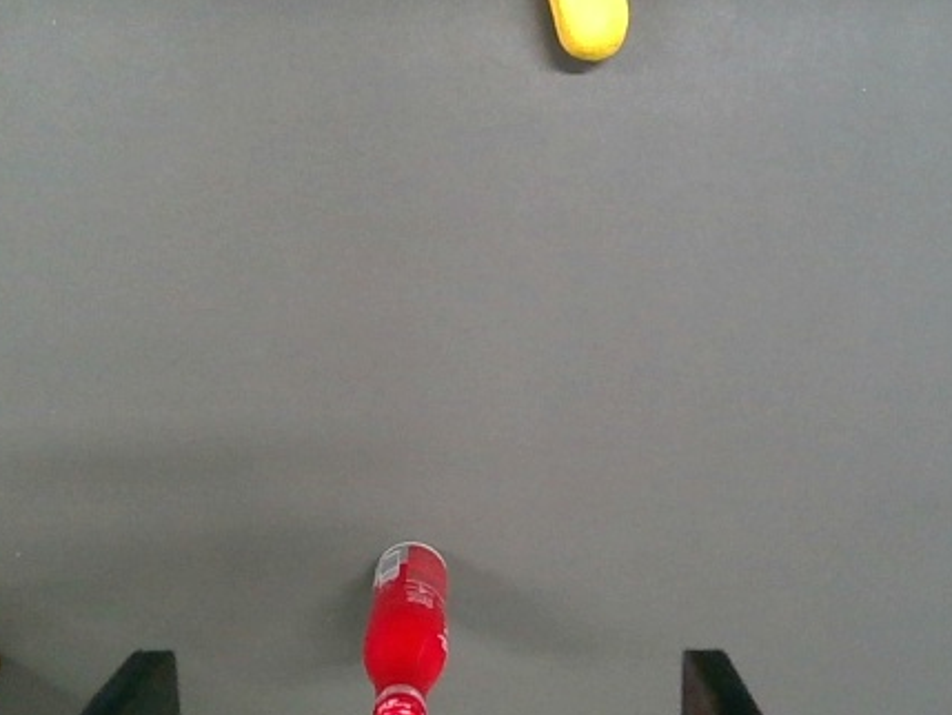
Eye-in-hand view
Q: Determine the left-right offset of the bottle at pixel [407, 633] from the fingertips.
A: It comes to 3.1 cm to the left.
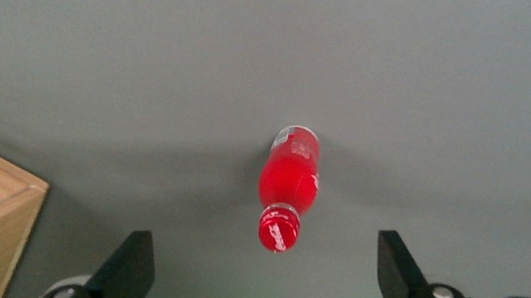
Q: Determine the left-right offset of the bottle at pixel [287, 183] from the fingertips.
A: It comes to 1.1 cm to the right.
